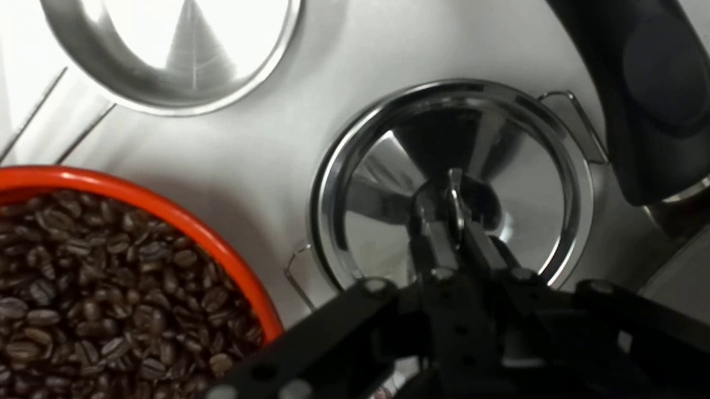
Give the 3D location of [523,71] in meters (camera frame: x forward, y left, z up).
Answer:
(0.193, -0.071, 0.054)

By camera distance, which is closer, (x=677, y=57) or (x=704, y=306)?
(x=677, y=57)

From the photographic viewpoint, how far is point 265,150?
0.207 m

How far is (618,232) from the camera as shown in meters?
0.210

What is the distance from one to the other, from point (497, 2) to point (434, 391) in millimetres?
158

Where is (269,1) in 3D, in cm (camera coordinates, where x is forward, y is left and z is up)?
(18.9, 3.4, 8.0)

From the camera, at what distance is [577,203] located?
7.10 inches

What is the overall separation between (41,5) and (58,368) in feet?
0.500

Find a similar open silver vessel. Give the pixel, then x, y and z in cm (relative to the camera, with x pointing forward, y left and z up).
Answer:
(201, 35), at (19.4, 6.3, 6.8)

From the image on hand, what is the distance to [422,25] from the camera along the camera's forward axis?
19.0 centimetres

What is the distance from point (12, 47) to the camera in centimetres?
20.4

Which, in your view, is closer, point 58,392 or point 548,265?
point 548,265

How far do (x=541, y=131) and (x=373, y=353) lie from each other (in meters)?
0.105

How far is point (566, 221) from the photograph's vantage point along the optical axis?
0.182m

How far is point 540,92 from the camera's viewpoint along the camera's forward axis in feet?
0.641

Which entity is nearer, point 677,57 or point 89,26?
point 677,57

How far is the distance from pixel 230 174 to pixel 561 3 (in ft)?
0.484

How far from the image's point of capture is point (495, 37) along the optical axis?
19.0 cm

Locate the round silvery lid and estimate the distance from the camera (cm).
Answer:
(372, 227), 18.7 cm
